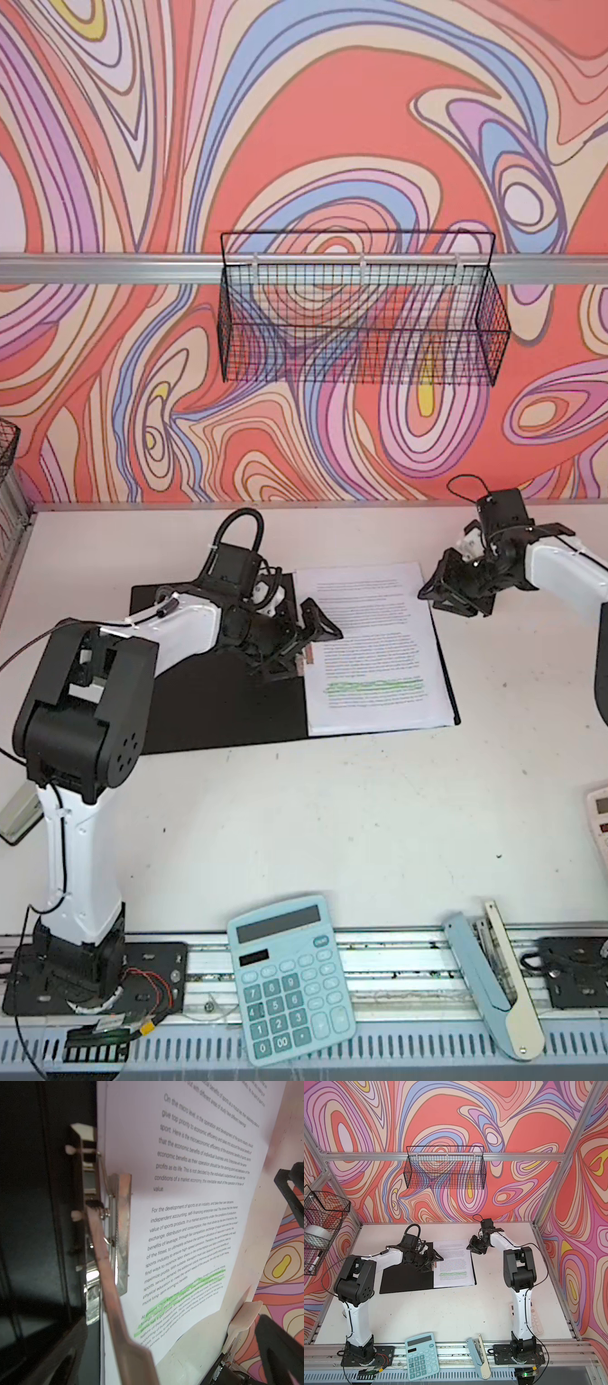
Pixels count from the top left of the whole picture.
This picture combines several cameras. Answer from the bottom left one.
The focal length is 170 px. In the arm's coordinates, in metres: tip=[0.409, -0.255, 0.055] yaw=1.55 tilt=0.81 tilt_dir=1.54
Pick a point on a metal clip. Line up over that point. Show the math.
Metal clip: pixel (121, 1228)
Going straight down, the gripper lands at: (127, 1292)
Gap right in the picture ~ 0.001 m
Gap up in the picture ~ 0.045 m
Picture right, in the arm's axes = (cos(yaw), sin(yaw)) = (cos(1.55), sin(1.55)) = (0.021, 1.000)
Picture up, in the arm's axes = (-sin(yaw), cos(yaw)) = (-1.000, 0.021)
Move = gap right * picture right + gap up * picture up = 0.001 * (0.021, 1.000) + 0.045 * (-1.000, 0.021) = (-0.045, 0.002) m
Target = tip + move = (0.409, -0.255) + (-0.045, 0.002) = (0.364, -0.253) m
Length of the move = sqrt((-0.045)**2 + 0.002**2) = 0.045 m
Lined up before moving (within 0.02 m)? 0.045 >= 0.02, so no
